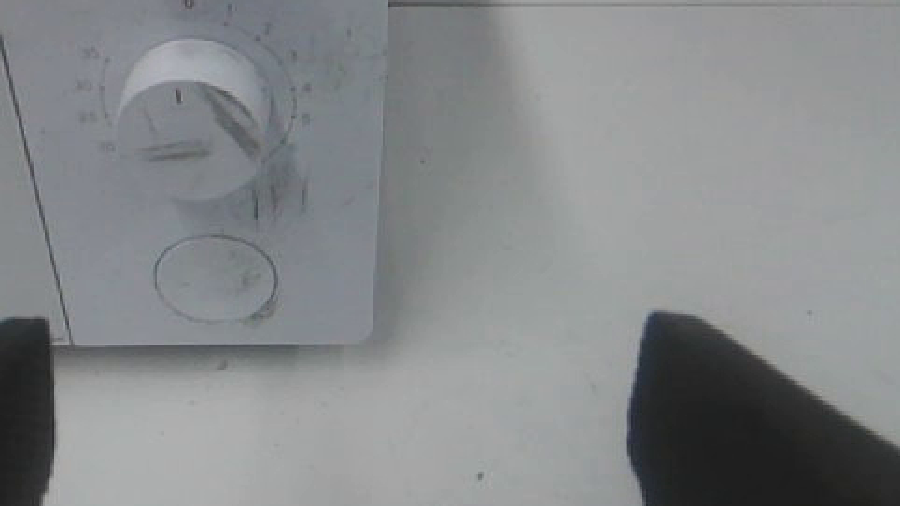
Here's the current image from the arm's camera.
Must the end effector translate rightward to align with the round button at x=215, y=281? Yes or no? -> No.
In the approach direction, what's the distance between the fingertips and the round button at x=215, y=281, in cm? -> 14.3
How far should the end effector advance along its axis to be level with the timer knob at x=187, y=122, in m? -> 0.110
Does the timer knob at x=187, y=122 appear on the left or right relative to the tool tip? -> left
